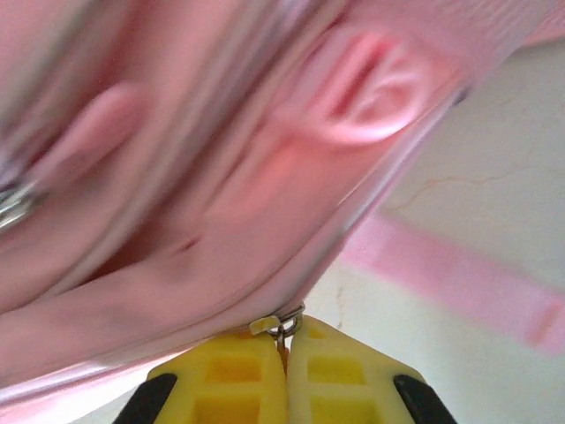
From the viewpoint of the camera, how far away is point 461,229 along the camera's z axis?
0.15 m

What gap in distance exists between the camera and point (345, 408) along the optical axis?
0.195 ft

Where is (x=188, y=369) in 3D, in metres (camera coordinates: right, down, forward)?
(-0.017, 0.030, 0.065)

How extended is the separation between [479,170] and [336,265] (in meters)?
0.07

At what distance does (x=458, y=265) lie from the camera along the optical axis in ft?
0.50

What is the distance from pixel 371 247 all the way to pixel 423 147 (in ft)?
0.16

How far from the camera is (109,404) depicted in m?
0.17

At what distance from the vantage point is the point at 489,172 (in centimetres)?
14.9

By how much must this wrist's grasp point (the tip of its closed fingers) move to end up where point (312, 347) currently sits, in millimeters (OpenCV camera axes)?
(6, -5, -20)

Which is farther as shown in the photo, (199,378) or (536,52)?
(536,52)

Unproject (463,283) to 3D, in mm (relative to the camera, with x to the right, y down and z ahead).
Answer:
(81, 32, 152)

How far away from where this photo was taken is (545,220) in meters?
0.15

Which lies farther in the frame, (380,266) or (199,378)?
(380,266)

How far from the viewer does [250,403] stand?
59 millimetres

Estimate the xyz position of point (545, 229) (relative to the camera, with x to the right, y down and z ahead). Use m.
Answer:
(0.114, 0.008, 0.147)

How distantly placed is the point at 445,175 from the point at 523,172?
1.27 inches

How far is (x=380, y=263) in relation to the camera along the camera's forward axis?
0.15 m

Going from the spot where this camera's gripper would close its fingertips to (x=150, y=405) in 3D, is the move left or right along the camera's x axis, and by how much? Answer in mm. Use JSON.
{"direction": "left", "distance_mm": 22}

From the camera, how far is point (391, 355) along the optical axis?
156 millimetres

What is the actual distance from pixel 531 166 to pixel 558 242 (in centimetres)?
3.4

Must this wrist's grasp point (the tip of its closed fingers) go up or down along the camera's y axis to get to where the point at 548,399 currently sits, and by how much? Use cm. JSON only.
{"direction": "down", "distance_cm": 4.8}

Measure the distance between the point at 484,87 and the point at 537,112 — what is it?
0.079 ft

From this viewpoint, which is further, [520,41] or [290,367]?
[520,41]

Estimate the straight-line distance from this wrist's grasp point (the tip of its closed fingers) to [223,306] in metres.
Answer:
0.02

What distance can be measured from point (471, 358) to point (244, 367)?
127mm
